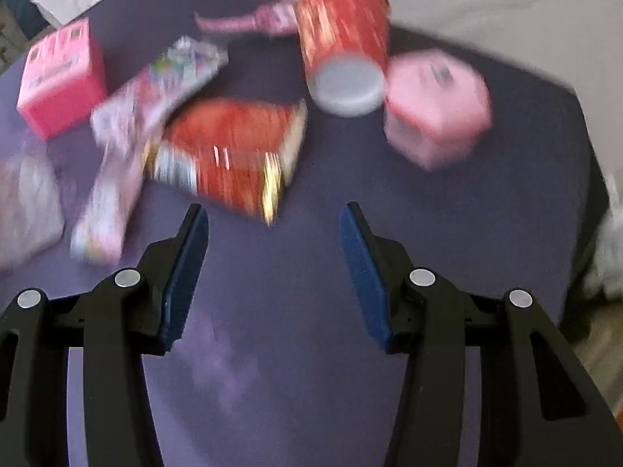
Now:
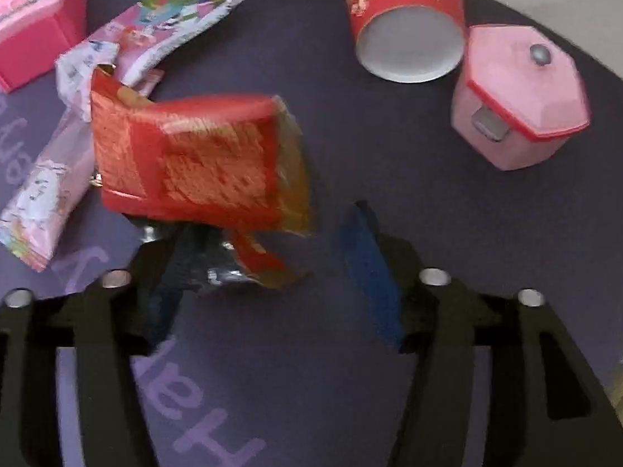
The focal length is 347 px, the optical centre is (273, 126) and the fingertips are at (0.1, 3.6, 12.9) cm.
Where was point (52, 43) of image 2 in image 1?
[84, 100]
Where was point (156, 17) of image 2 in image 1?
[164, 77]
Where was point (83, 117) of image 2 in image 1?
[121, 154]
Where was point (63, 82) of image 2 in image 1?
[98, 129]
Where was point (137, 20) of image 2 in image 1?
[150, 79]
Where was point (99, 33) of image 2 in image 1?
[121, 90]
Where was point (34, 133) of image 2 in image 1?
[79, 168]
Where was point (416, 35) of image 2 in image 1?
[349, 75]
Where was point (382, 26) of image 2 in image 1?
[325, 71]
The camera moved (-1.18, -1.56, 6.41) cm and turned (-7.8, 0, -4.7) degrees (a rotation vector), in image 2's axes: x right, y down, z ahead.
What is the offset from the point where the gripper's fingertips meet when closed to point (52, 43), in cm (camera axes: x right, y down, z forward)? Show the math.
In image 1: (84, 100)
Lens distortion: too large to triangulate
Estimated depth: about 17.9 cm
Right of the camera: about -13.8 cm
Down from the camera: about -5.1 cm
From the fingertips = (right, down, depth) - fingertips = (-13.8, -5.1, 17.9) - (0.1, 3.6, 12.9) = (-13.9, -8.7, 5.0) cm
If I closed now, would that point be between the fingertips? no
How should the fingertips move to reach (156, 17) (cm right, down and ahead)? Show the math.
In image 1: (164, 77)
Lens distortion: too large to triangulate
Estimated depth: about 18.9 cm
Right of the camera: about -6.9 cm
Down from the camera: about -6.4 cm
From the fingertips = (right, down, depth) - fingertips = (-6.9, -6.4, 18.9) - (0.1, 3.6, 12.9) = (-7.0, -10.0, 6.0) cm
If I closed now, would that point be between the fingertips? no
